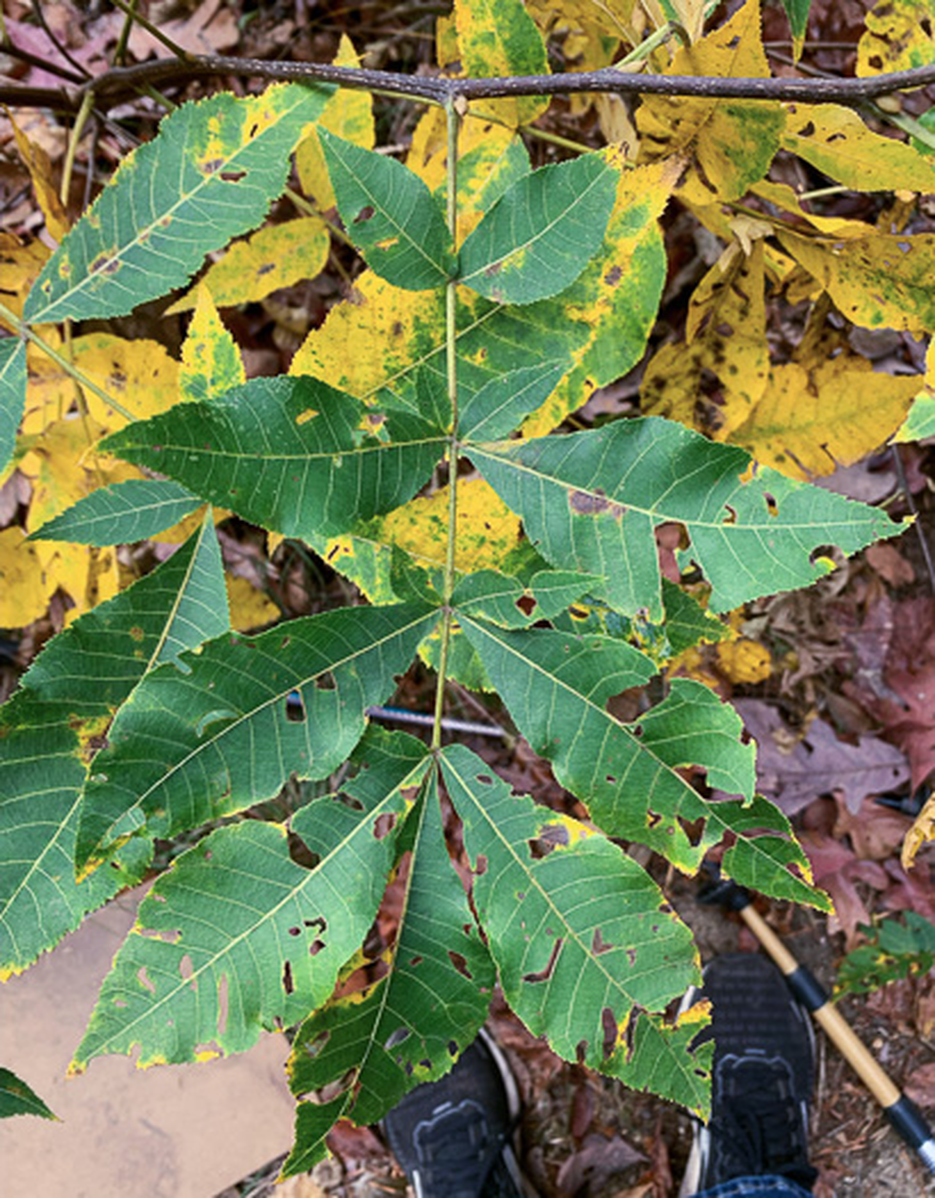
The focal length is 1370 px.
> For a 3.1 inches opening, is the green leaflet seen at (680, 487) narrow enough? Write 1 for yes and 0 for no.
1
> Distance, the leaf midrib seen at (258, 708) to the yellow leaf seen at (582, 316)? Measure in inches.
7.3
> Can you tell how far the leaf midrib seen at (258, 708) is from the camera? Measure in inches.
17.3
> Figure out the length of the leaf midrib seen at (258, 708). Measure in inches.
5.2
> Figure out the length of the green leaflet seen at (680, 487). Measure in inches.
5.4
